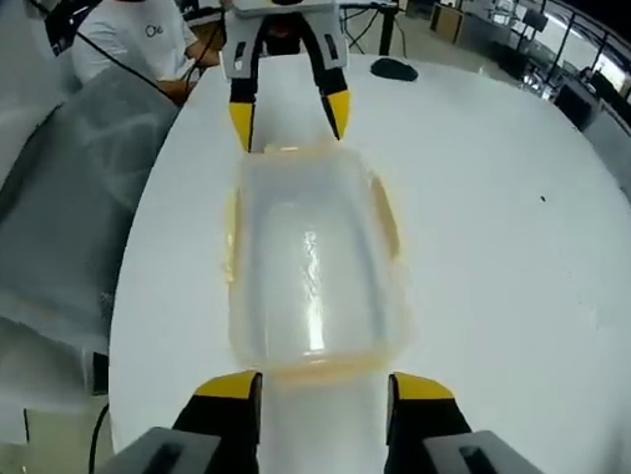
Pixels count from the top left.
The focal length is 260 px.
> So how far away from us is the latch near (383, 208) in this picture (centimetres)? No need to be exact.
I'd estimate 28 centimetres.
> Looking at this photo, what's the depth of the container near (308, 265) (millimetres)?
Depth: 243 millimetres.
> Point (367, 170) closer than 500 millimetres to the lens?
Yes
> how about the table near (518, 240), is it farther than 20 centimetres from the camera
Yes
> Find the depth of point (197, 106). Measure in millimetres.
I'd estimate 410 millimetres.
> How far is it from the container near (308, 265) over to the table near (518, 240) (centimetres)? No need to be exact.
It's about 26 centimetres.
